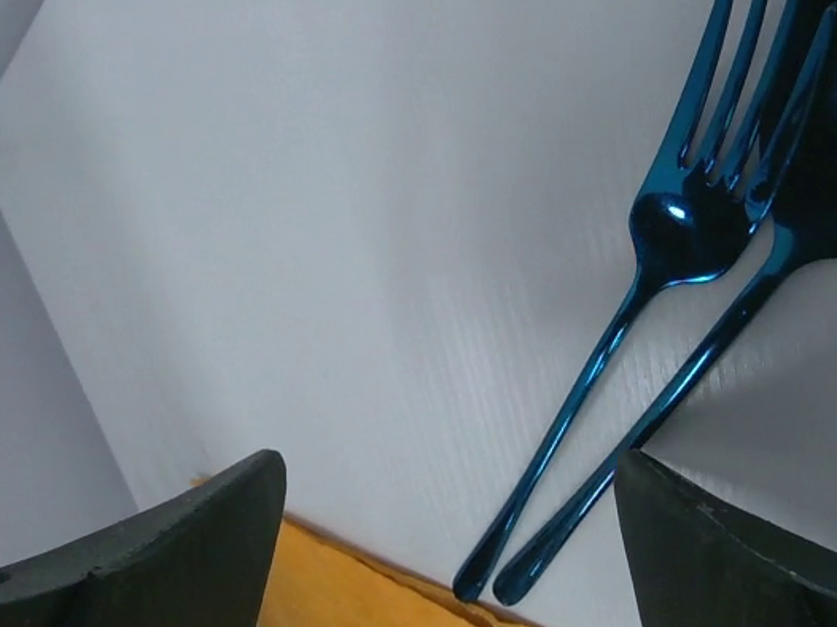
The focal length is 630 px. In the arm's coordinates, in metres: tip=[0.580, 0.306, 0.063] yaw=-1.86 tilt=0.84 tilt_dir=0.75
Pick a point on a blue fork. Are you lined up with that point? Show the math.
Blue fork: at (586, 382)
Where the gripper would land if lowered straight down: (536, 406)
Offset right in the picture ≈ 0.016 m
Offset up in the picture ≈ 0.013 m
Picture right, in the arm's axes = (cos(yaw), sin(yaw)) = (cos(-1.86), sin(-1.86)) = (-0.285, -0.958)
Picture up, in the arm's axes = (-sin(yaw), cos(yaw)) = (0.958, -0.285)
Move = offset right × picture right + offset up × picture up = 0.016 × (-0.285, -0.958) + 0.013 × (0.958, -0.285) = (0.008, -0.019) m
Target = tip + move = (0.580, 0.306) + (0.008, -0.019) = (0.588, 0.287) m
Distance to move = √(0.008² + (-0.019)²) = 0.021 m
Lined up (within 0.02 m)? 0.021 ≥ 0.02, so no
